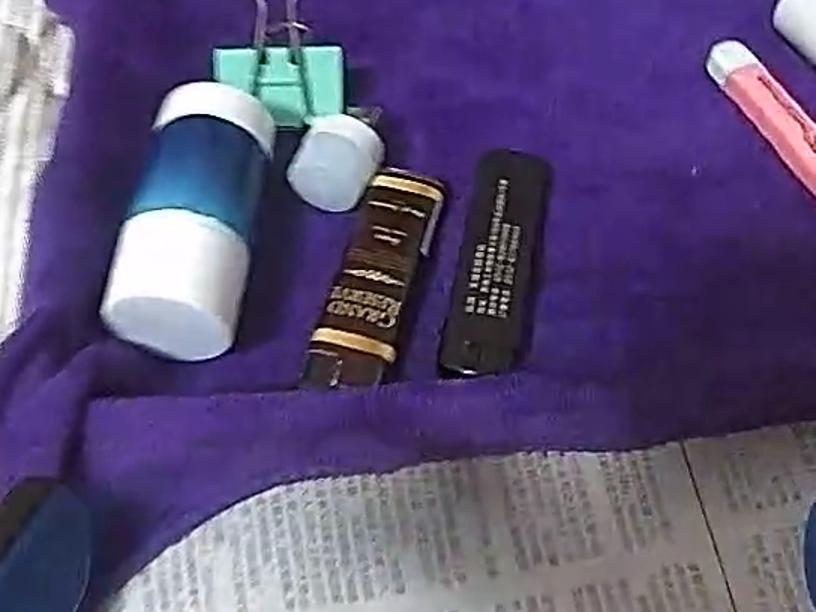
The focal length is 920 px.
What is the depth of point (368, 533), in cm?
22.7
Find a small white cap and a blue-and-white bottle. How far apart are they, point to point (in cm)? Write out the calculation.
Small white cap: pixel (335, 161), depth ≈ 27.0 cm
Blue-and-white bottle: pixel (191, 222), depth ≈ 23.5 cm
Offset across the image ≈ 3.9 cm
Depth offset = 27.0 - 23.5 = 3.5 cm
Distance = √(offset across the image² + depth offset²) = √(3.9² + 3.5²) = 5.2 cm
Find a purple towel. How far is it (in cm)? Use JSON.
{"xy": [581, 29], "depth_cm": 33.5}
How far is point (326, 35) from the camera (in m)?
0.327
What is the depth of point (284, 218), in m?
0.278
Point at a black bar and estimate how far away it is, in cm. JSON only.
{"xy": [498, 263], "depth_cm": 25.9}
